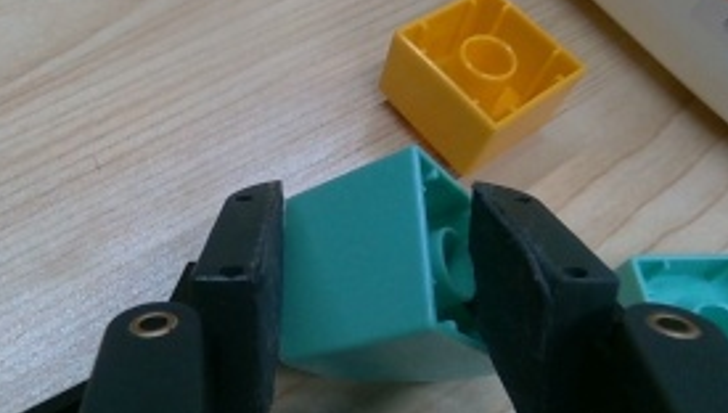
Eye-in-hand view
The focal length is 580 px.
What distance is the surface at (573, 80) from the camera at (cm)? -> roughly 12.8 centimeters
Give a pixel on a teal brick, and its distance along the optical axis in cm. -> (350, 279), 8.3 centimeters
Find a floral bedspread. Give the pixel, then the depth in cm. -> I can't see the floral bedspread here.
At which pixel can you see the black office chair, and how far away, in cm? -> I can't answer that: there isn't a black office chair in the photo.
